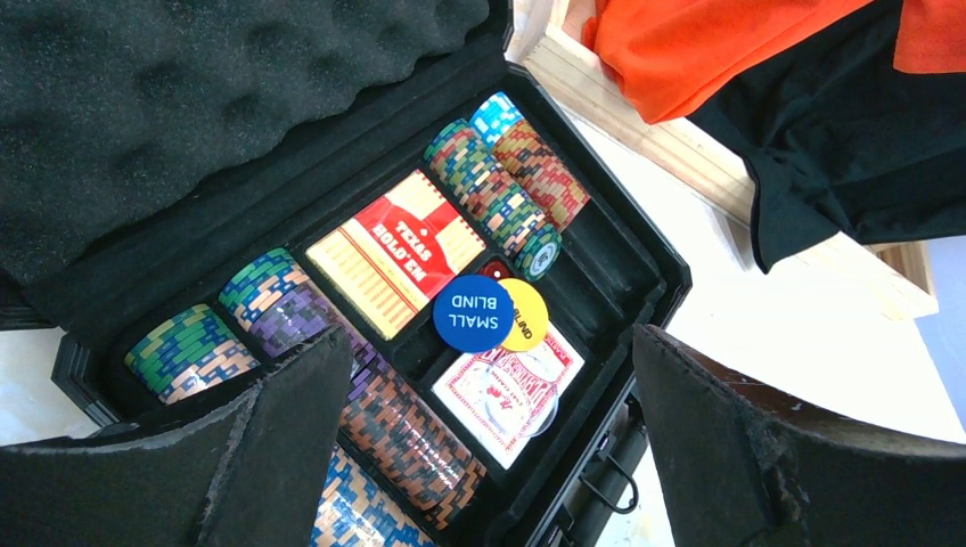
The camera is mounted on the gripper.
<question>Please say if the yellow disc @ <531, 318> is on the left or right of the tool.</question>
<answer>For the yellow disc @ <531, 318>, it's right.</answer>
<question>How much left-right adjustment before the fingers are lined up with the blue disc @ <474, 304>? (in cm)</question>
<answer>Best guess: 1.0 cm left.</answer>
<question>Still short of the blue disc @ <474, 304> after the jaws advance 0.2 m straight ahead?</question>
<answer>Nope.</answer>
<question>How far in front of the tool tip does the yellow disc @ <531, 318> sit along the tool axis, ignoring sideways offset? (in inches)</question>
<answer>Around 3.9 in forward.</answer>
